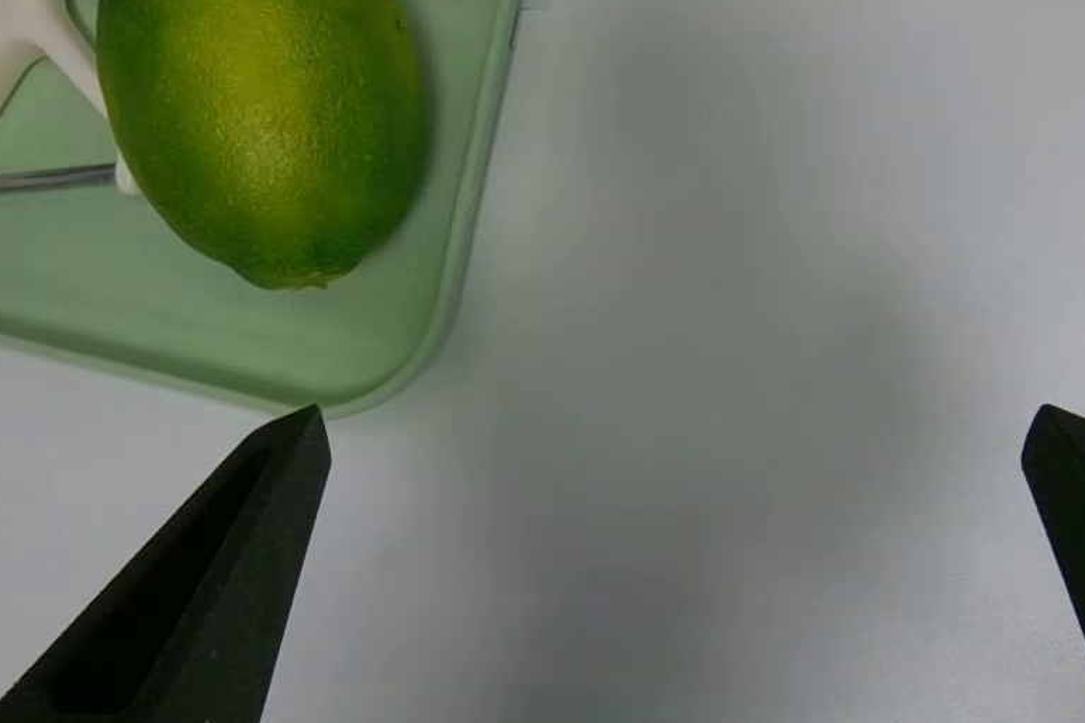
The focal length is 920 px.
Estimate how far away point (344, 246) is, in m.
0.194
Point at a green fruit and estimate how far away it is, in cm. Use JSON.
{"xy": [258, 52], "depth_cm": 17.2}
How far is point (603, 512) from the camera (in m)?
0.222
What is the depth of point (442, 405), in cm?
23.0
